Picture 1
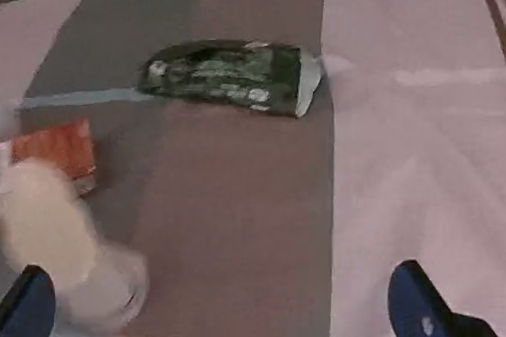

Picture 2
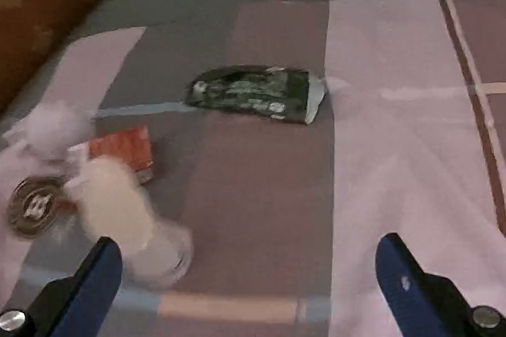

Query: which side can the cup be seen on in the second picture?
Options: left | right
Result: left
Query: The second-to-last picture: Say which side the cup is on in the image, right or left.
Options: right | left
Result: left
